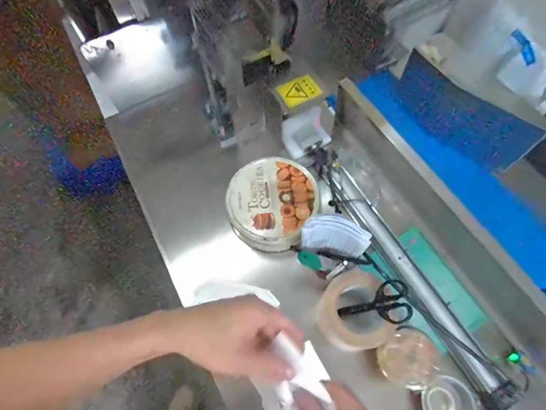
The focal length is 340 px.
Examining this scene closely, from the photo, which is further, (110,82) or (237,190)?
(110,82)

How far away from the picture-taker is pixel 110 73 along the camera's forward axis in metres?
0.827

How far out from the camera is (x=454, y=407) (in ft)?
1.835

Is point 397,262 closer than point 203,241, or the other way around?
point 397,262

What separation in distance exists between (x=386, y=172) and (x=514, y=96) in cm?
99.6

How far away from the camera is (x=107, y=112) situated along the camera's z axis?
3.075 feet

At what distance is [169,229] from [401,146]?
24.04 inches

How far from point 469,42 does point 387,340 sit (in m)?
1.485

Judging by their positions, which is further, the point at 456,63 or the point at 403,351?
the point at 456,63

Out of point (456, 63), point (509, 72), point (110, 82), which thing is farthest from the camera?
point (456, 63)

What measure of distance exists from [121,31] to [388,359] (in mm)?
824

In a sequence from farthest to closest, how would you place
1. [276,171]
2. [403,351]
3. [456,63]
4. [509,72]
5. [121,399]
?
[456,63] > [509,72] > [276,171] > [403,351] > [121,399]

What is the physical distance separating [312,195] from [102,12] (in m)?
0.520

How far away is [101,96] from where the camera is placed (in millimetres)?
882

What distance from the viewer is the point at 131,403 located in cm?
33.9

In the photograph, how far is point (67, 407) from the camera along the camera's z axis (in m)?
0.311

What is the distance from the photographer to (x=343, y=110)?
2.457ft

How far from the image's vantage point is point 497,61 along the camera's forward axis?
55.08 inches

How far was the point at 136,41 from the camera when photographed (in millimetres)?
787

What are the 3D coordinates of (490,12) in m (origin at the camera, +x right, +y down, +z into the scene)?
(0.900, -0.794, 1.402)

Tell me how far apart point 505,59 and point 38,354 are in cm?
172.1

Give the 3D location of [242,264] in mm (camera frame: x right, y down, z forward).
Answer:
(-87, 169, 969)

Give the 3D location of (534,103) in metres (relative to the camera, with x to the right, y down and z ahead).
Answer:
(1.013, -0.391, 1.313)
